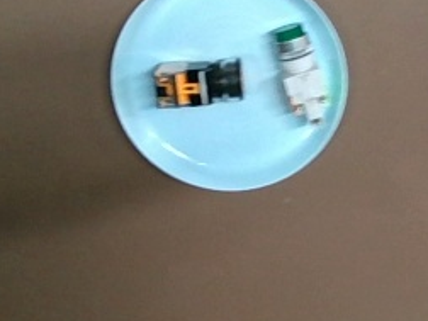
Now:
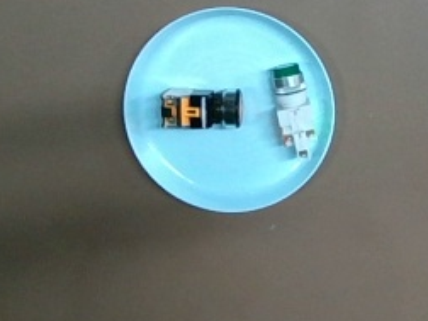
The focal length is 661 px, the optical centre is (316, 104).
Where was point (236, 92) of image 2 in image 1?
[236, 61]
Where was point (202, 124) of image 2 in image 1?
[203, 101]
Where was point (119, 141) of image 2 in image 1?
[112, 126]
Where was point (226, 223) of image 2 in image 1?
[238, 201]
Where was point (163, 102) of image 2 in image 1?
[156, 80]
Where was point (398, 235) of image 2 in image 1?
[420, 194]
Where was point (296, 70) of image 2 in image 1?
[300, 31]
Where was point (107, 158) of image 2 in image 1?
[101, 145]
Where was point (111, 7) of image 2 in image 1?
out of view
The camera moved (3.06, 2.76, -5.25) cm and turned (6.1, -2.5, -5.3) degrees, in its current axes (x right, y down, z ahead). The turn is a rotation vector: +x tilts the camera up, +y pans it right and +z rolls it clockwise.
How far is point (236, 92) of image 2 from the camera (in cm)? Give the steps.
In image 1: (236, 61)
Lens distortion: small
Without the rotation = (236, 61) rotated by (-6.1, 2.5, 5.3) degrees = (266, 126)
Shift in y = 126 − 92 = 34 px
Pixels from centre = 126 − 104 = 22 px
Depth = (focal length × move down − pixels from centre × move ahead) / shift = (661 × 2.76 − 22 × (-5.25)) / 34 = (1824.36 − (-115.5)) / 34 = 1939.86 / 34 = 57.1 cm
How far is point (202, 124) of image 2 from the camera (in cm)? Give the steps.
In image 1: (203, 101)
Lens distortion: small
Without the rotation = (203, 101) rotated by (-6.1, 2.5, 5.3) degrees = (230, 162)
Shift in y = 162 − 124 = 38 px
Pixels from centre = 162 − 104 = 58 px
Depth = (focal length × move down − pixels from centre × move ahead) / shift = (661 × 2.76 − 58 × (-5.25)) / 38 = (1824.36 − (-304.5)) / 38 = 2128.86 / 38 = 56.0 cm
